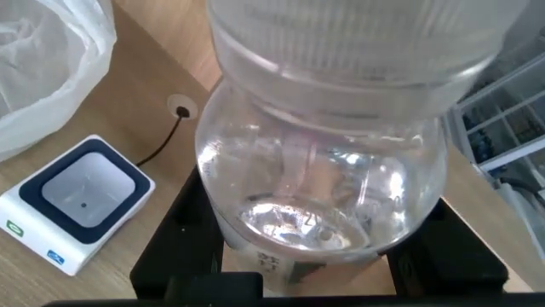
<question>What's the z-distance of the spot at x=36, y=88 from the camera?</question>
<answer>roughly 34.7cm</answer>
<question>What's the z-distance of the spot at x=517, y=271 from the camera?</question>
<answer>roughly 30.9cm</answer>
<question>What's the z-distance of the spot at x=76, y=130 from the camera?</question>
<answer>roughly 36.6cm</answer>
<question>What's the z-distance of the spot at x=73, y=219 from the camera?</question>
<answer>roughly 26.6cm</answer>
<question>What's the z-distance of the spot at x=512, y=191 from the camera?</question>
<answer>roughly 212.9cm</answer>
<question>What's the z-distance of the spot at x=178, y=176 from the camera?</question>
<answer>roughly 41.6cm</answer>
